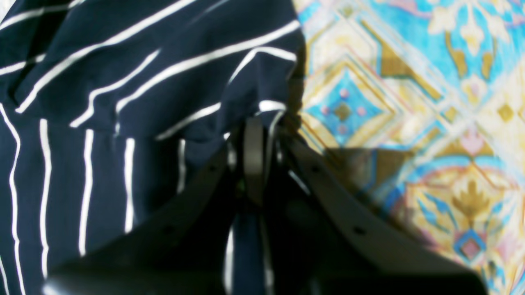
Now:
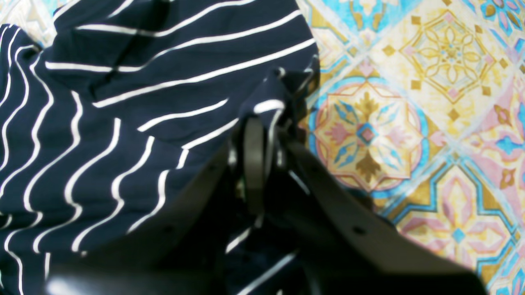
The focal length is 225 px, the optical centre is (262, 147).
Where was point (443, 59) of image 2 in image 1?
out of view
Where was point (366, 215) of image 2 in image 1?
on the gripper
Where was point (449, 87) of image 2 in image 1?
out of view
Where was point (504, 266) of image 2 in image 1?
out of view
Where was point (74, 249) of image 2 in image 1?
out of view
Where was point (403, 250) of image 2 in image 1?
on the gripper
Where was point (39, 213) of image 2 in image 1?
out of view
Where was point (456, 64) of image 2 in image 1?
out of view
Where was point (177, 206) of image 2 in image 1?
on the gripper
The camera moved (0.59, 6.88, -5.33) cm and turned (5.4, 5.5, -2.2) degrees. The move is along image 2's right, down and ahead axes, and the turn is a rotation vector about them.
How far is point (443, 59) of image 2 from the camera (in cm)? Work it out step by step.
Same point in image 1: out of view, so can't triangulate
Estimated depth ≈ 17.3 cm
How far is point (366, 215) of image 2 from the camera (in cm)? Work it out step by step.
Same point in image 1: it moves with the camera, so can't triangulate
Estimated depth ≈ 6.2 cm
